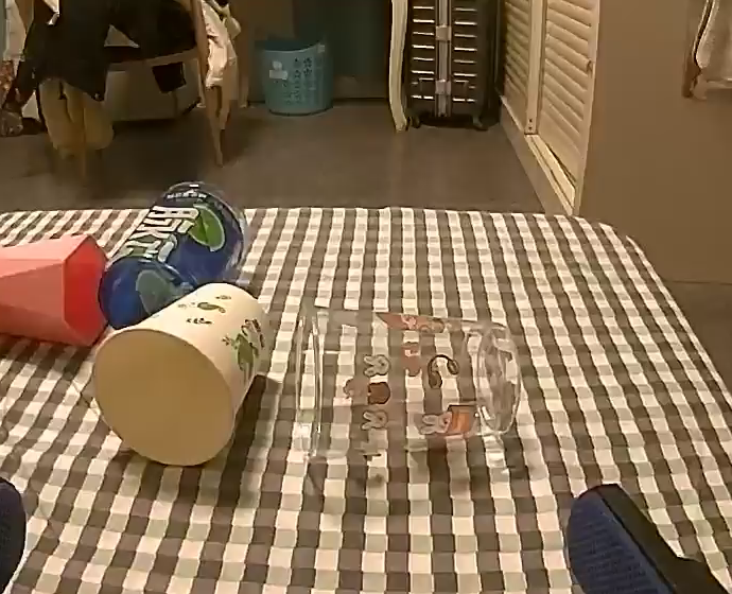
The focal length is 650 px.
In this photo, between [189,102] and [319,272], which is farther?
[189,102]

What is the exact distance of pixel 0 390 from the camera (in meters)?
0.338

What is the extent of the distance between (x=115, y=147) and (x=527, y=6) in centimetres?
160.4

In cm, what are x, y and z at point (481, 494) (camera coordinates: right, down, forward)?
(5.4, 9.0, 28.9)

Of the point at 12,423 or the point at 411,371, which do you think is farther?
the point at 12,423

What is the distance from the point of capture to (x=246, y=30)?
2.694 metres

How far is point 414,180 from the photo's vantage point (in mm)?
2049

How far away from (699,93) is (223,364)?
131.8 cm

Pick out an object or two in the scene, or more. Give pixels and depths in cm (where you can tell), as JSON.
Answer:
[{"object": "blue bottle", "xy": [178, 251], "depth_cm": 35.8}, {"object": "checked table", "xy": [300, 580], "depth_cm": 24.5}, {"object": "clear glass", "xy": [406, 395]}, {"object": "white printed paper cup", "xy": [184, 373], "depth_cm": 27.5}, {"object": "pink faceted cup", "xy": [40, 289], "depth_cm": 35.3}]

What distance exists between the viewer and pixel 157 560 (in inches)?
9.79

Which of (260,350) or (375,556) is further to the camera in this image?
(260,350)

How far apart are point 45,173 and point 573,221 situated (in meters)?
2.120

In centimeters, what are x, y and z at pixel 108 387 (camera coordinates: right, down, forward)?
(-11.9, 4.3, 28.6)

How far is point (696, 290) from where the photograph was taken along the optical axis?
1.466 meters

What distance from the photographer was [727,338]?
1.295 metres

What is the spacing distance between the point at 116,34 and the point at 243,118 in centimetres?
104.8

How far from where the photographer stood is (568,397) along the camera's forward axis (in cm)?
34.9

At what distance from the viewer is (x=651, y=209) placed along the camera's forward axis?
138.3cm
